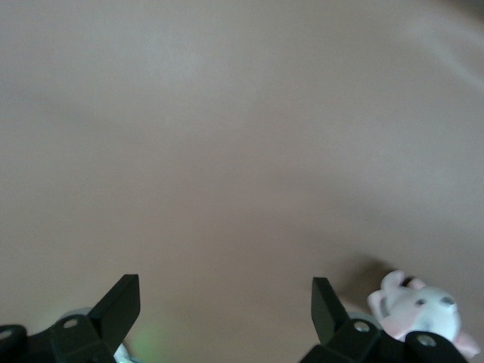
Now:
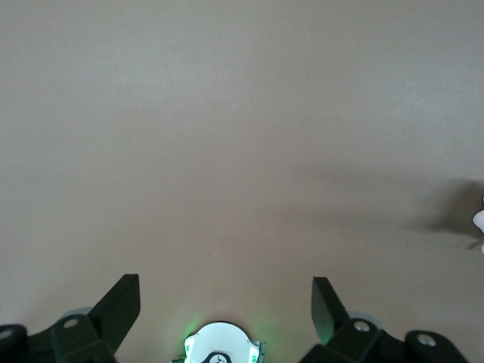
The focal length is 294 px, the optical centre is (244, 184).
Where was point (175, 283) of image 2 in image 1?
[65, 278]
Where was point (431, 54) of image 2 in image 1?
[372, 128]
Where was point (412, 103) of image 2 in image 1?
[343, 170]
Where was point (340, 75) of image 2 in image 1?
[281, 121]
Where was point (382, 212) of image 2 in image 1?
[288, 266]
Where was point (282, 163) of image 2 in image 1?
[202, 190]
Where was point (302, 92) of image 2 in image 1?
[240, 126]
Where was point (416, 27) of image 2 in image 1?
[364, 98]
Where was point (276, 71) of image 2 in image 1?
[219, 97]
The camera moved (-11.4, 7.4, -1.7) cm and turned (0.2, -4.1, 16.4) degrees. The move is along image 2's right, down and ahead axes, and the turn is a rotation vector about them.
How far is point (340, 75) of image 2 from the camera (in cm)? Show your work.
Same point in image 1: (281, 121)
Lens distortion: small
Without the rotation = (281, 121) rotated by (-0.2, 4.1, -16.4) degrees = (283, 111)
Parallax in x = 283 - 340 = -57 px
Pixels from centre = 283 - 244 = 39 px
Depth = (focal length * move right - pixels from centre * move ahead) / parallax = (294 * (-11.4) - 39 * (-1.7)) / (-57) = (-3351.6 - (-66.3)) / (-57) = -3285.3 / (-57) = 57.6 cm
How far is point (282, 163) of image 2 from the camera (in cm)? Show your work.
Same point in image 1: (202, 190)
Lens distortion: small
Without the rotation = (202, 190) rotated by (-0.2, 4.1, -16.4) degrees = (227, 200)
Parallax in x = 227 - 282 = -55 px
Pixels from centre = 227 - 244 = -17 px
Depth = (focal length * move right - pixels from centre * move ahead) / parallax = (294 * (-11.4) - (-17) * (-1.7)) / (-55) = (-3351.6 - 28.9) / (-55) = -3380.5 / (-55) = 61.5 cm
